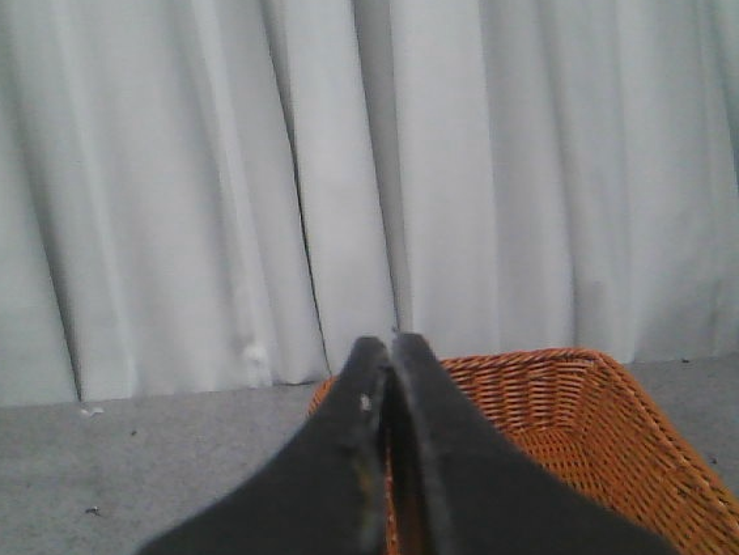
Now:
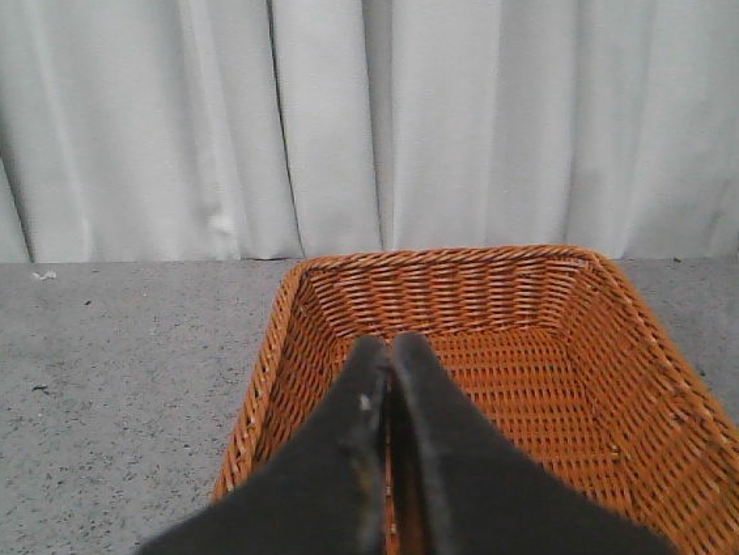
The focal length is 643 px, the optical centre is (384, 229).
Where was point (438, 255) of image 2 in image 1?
[455, 364]
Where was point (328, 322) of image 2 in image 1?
hidden
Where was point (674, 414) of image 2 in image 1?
[677, 488]
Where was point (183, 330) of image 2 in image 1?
[222, 452]
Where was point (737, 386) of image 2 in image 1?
out of view
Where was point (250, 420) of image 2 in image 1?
hidden
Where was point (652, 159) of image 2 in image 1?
[644, 266]
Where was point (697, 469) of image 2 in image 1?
[701, 535]
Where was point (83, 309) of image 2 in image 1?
[129, 439]
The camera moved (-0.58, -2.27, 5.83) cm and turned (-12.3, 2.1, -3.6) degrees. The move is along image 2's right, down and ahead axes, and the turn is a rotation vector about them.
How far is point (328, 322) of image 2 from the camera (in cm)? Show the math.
Match in image 1: hidden, so can't triangulate
Depth by eye ≈ 48.6 cm
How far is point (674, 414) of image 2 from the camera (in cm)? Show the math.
Match in image 1: (677, 488)
Lens distortion: small
Without the rotation = (677, 488) rotated by (12.3, -2.1, 3.6) degrees = (621, 351)
Parallax in y = 351 - 414 = -63 px
Pixels from centre = 351 - 229 = 122 px
Depth = (focal length × move down - pixels from centre × move ahead) / parallax = (643 × (-2.27) - 122 × 5.83) / (-63) = (-1459.61 - 711.26) / (-63) = -2170.87 / (-63) = 34.5 cm
